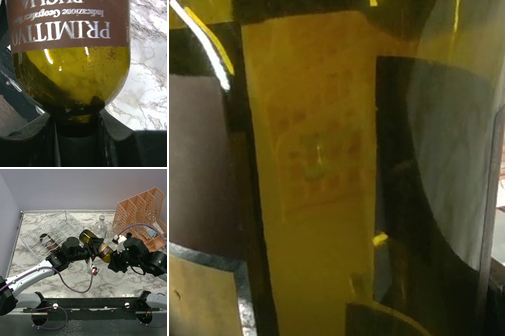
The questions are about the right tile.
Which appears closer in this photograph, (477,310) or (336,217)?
(336,217)

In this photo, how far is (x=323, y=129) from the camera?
0.070m

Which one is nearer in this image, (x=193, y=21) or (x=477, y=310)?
(x=193, y=21)

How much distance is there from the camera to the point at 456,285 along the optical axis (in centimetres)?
8.6

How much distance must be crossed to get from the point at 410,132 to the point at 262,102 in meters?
0.022

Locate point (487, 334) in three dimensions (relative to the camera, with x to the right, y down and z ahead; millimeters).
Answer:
(35, 39, 112)

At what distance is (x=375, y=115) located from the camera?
0.071 metres

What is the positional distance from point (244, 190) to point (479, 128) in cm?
3.9

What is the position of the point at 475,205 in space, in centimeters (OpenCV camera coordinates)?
(2.4, 0.7, 8.6)

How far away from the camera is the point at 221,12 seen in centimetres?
6.6

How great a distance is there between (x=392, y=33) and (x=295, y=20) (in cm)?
1.3

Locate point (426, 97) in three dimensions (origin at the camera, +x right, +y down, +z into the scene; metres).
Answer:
(0.013, -0.010, 0.074)

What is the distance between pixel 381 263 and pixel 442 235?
12 millimetres

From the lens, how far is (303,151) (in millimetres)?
71

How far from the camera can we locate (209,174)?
7.2 cm

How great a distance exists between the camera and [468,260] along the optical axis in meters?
0.088

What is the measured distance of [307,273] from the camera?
2.99 inches

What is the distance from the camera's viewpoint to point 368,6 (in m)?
0.067

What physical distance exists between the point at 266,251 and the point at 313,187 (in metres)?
0.012
